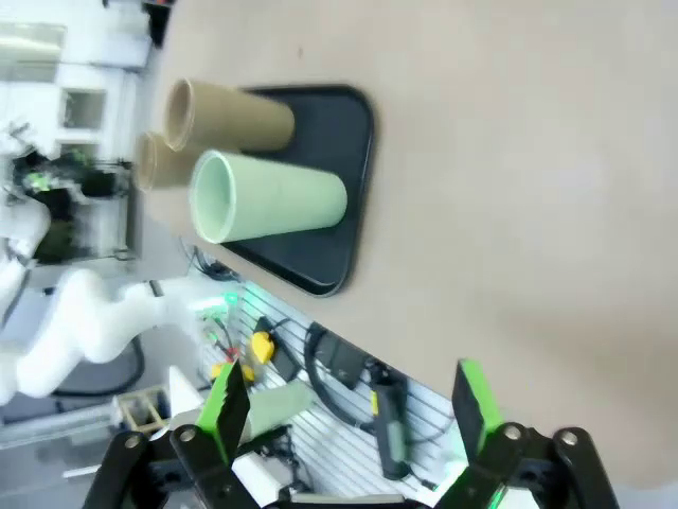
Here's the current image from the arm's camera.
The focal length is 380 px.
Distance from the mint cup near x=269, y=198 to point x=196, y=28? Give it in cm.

62.3cm.

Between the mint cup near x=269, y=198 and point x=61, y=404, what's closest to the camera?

The mint cup near x=269, y=198.

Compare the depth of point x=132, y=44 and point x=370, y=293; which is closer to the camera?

Point x=370, y=293.

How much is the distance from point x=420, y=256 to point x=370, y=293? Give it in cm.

8.1cm.

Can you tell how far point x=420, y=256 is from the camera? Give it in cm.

38.8cm.

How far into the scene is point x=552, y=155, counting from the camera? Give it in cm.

28.4cm.

